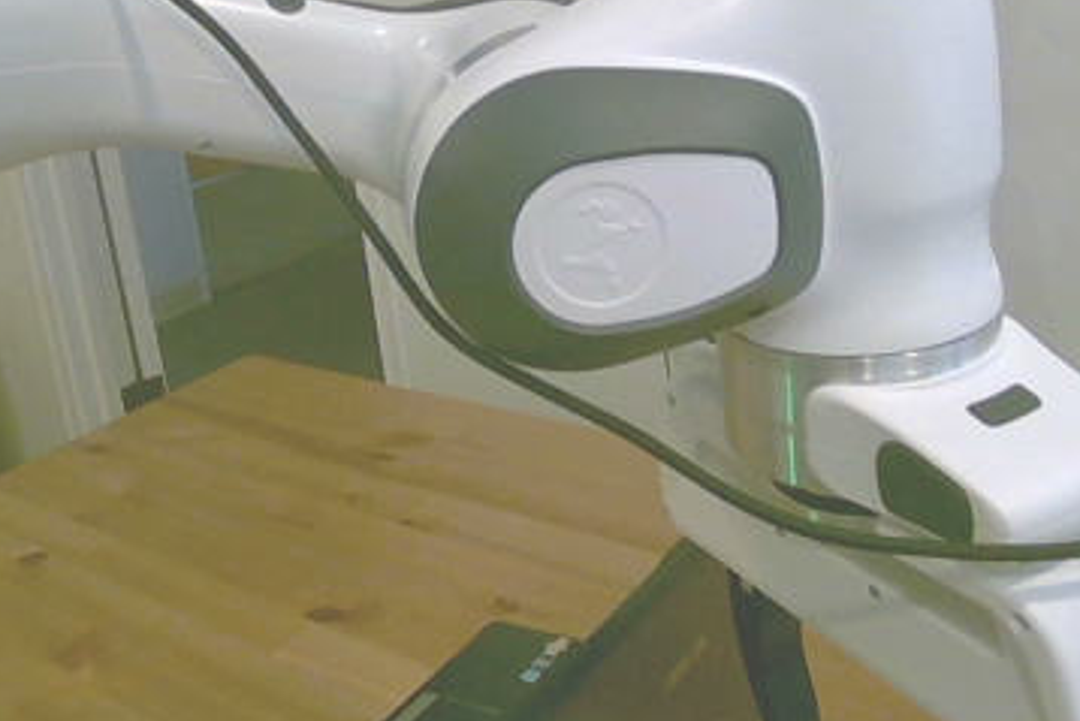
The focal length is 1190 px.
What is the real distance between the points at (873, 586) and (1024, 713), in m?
0.056
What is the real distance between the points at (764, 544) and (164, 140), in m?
0.256
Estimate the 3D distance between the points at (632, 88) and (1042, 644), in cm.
18.0
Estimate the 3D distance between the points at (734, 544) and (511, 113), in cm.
22.2
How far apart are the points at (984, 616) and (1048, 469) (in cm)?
5.6
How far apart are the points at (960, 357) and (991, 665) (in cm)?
8.8
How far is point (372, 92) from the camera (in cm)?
41.8
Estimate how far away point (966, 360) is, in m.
0.339
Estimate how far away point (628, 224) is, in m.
0.305
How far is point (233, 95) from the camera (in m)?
0.407
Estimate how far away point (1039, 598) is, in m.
0.307
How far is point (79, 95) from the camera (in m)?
0.380
